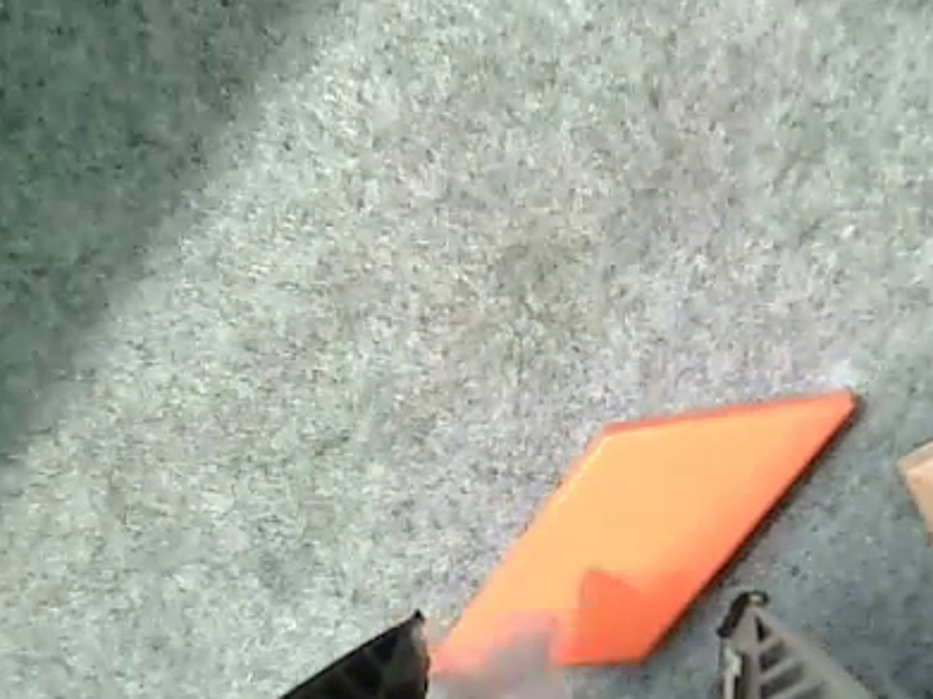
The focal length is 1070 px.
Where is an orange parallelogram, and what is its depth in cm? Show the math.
Position in the image: (664, 495)
Opposite edges: (573, 470), (705, 583)
Size in pixels = √((705 − 573)² + (583 − 470)²) = 174 px
Actual size ≈ 2.5 cm
Distance from the camera = focal length × actual size ÷ size in pixels = 1070 × 2.5 ÷ 174 = 15.4 cm
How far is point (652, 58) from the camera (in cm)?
14.8
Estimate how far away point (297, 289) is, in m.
0.166
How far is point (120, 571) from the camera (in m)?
0.184
